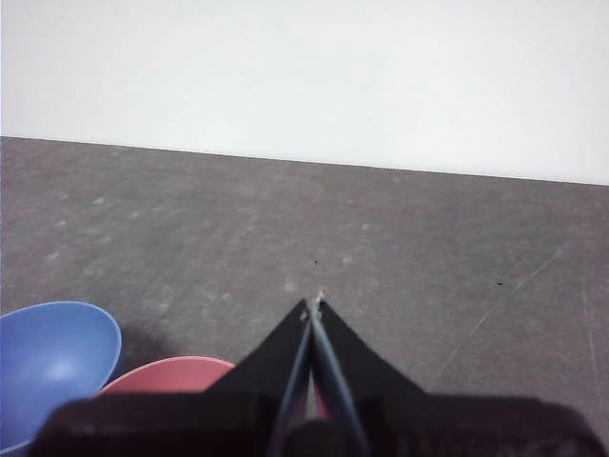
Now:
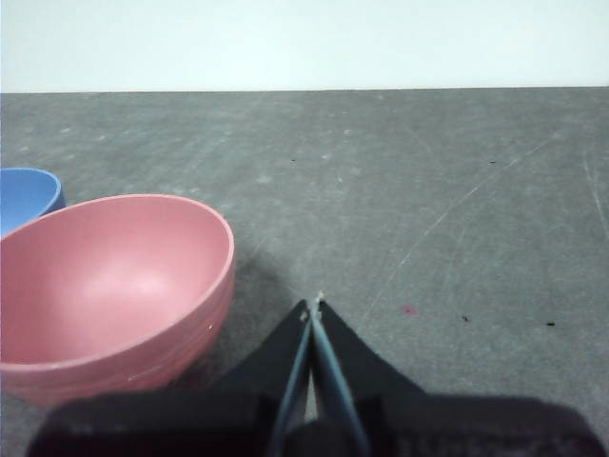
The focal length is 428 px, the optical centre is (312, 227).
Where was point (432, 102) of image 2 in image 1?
[445, 192]
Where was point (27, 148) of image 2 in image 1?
[64, 222]
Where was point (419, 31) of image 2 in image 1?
[436, 122]
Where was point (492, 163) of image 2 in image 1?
[499, 285]
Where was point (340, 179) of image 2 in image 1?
[359, 293]
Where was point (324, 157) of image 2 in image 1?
[344, 261]
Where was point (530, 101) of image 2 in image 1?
[537, 200]
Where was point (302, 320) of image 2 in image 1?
on the gripper
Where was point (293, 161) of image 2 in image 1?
[316, 264]
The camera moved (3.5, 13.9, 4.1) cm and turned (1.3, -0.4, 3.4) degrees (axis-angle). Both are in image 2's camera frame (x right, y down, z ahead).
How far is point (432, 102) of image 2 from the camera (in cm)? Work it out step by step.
In image 1: (445, 192)
Lens distortion: small
Without the rotation = (445, 192) rotated by (-1.3, 0.4, -3.4) degrees = (446, 194)
Parallax in y = 194 - 102 = 92 px
Pixels from centre = 194 - 227 = -33 px
Depth = (focal length · move down - pixels from centre · move ahead) / parallax = (428 · 13.9 - (-33) · 4.1) / 92 = (5949.2 - (-135.3)) / 92 = 6084.5 / 92 = 66.1 cm
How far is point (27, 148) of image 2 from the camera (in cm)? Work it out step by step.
In image 1: (64, 222)
Lens distortion: small
Without the rotation = (64, 222) rotated by (-1.3, 0.4, -3.4) degrees = (68, 246)
Parallax in y = 246 - 148 = 98 px
Pixels from centre = 246 - 227 = 19 px
Depth = (focal length · move down - pixels from centre · move ahead) / parallax = (428 · 13.9 - 19 · 4.1) / 98 = (5949.2 - 77.9) / 98 = 5871.3 / 98 = 59.9 cm
